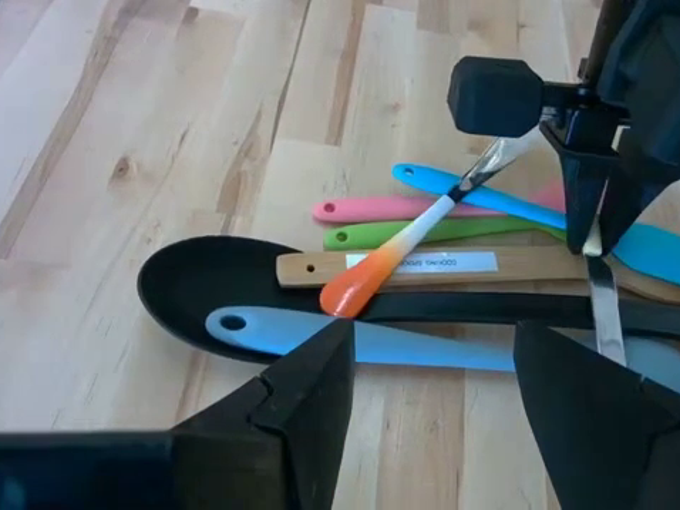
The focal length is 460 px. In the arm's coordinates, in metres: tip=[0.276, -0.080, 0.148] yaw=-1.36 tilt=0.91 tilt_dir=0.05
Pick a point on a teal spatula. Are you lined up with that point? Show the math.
Teal spatula: at (507, 197)
Where the gripper would land if lowered vertically: (356, 444)
Error right in the picture: about 0.087 m
Error up in the picture: about 0.148 m
Picture right, in the arm's axes = (cos(yaw), sin(yaw)) = (cos(-1.36), sin(-1.36)) = (0.209, -0.978)
Picture up, in the arm's axes = (-sin(yaw), cos(yaw)) = (0.978, 0.209)
Move = error right * picture right + error up * picture up = 0.087 * (0.209, -0.978) + 0.148 * (0.978, 0.209) = (0.163, -0.054) m
Target = tip + move = (0.276, -0.080) + (0.163, -0.054) = (0.439, -0.134) m
Length of the move = sqrt(0.163^2 + (-0.054)^2) = 0.172 m
Lined up (within 0.02 m)? 0.172 >= 0.02, so no
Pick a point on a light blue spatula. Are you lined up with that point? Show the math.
Light blue spatula: at (379, 344)
Where the gripper would land if lowered vertically: (356, 444)
Error right in the picture: about 0.007 m
Error up in the picture: about 0.048 m
Picture right, in the arm's axes = (cos(yaw), sin(yaw)) = (cos(-1.36), sin(-1.36)) = (0.209, -0.978)
Picture up, in the arm's axes = (-sin(yaw), cos(yaw)) = (0.978, 0.209)
Move = error right * picture right + error up * picture up = 0.007 * (0.209, -0.978) + 0.048 * (0.978, 0.209) = (0.048, 0.003) m
Target = tip + move = (0.276, -0.080) + (0.048, 0.003) = (0.324, -0.077) m
Length of the move = sqrt(0.048^2 + 0.003^2) = 0.048 m
Lined up (within 0.02 m)? 0.048 >= 0.02, so no
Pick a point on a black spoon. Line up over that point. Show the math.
Black spoon: at (192, 282)
Where the gripper would land if lowered vertically: (356, 444)
Error right in the picture: about -0.090 m
Error up in the picture: about 0.068 m
Picture right, in the arm's axes = (cos(yaw), sin(yaw)) = (cos(-1.36), sin(-1.36)) = (0.209, -0.978)
Picture up, in the arm's axes = (-sin(yaw), cos(yaw)) = (0.978, 0.209)
Move = error right * picture right + error up * picture up = -0.090 * (0.209, -0.978) + 0.068 * (0.978, 0.209) = (0.048, 0.102) m
Target = tip + move = (0.276, -0.080) + (0.048, 0.102) = (0.324, 0.022) m
Length of the move = sqrt(0.048^2 + 0.102^2) = 0.113 m
Lined up before moving (within 0.02 m)? 0.113 >= 0.02, so no
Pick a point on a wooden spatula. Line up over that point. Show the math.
Wooden spatula: at (507, 265)
Where the gripper would land if lowered vertically: (356, 444)
Error right in the picture: about 0.085 m
Error up in the picture: about 0.102 m
Picture right, in the arm's axes = (cos(yaw), sin(yaw)) = (cos(-1.36), sin(-1.36)) = (0.209, -0.978)
Picture up, in the arm's axes = (-sin(yaw), cos(yaw)) = (0.978, 0.209)
Move = error right * picture right + error up * picture up = 0.085 * (0.209, -0.978) + 0.102 * (0.978, 0.209) = (0.118, -0.062) m
Target = tip + move = (0.276, -0.080) + (0.118, -0.062) = (0.394, -0.142) m
Length of the move = sqrt(0.118^2 + (-0.062)^2) = 0.133 m
Lined up before moving (within 0.02 m)? 0.133 >= 0.02, so no
